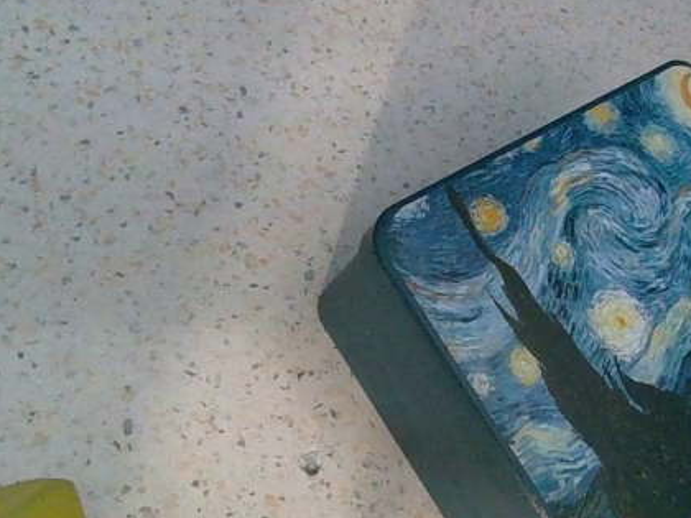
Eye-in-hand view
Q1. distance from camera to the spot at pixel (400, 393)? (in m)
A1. 0.215

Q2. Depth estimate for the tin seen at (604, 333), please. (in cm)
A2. 19.6

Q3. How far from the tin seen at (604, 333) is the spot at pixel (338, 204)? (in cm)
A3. 12.1

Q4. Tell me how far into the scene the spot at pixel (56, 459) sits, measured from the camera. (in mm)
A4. 208

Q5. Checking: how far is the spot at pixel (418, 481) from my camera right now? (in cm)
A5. 23.9

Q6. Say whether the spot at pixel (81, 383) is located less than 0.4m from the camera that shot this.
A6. Yes

